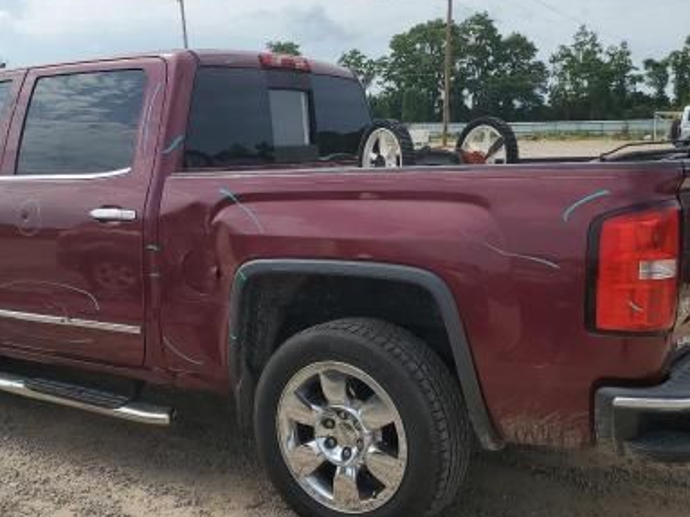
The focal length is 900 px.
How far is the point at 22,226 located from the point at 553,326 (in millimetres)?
2522

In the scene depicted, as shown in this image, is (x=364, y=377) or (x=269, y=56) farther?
(x=269, y=56)

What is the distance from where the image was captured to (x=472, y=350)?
3.09m

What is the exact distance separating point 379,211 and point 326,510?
1.15 metres

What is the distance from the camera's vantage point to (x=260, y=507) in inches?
146

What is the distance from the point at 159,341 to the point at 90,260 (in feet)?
1.60

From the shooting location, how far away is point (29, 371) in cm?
523

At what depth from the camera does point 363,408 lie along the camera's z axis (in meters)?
3.28

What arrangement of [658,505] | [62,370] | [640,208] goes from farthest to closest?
1. [62,370]
2. [658,505]
3. [640,208]

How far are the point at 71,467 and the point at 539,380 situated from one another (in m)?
2.30

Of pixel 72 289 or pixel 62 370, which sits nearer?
pixel 72 289

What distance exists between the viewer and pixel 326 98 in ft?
16.0

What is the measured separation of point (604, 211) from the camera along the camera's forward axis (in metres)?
2.82

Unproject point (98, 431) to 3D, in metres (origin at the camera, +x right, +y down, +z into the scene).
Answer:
(-1.30, 0.91, 4.60)

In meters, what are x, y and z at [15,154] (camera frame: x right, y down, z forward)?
(-1.63, -0.52, 4.33)

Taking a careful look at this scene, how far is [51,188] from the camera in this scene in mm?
4078

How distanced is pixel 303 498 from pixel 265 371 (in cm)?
50

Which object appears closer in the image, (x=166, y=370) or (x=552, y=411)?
(x=552, y=411)

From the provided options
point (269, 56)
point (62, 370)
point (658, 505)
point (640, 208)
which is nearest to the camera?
point (640, 208)

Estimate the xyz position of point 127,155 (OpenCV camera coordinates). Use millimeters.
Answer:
(-971, -459, 3939)

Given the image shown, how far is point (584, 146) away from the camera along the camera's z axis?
49.6 metres

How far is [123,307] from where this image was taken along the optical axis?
388 cm

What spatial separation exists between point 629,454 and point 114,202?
2287 millimetres
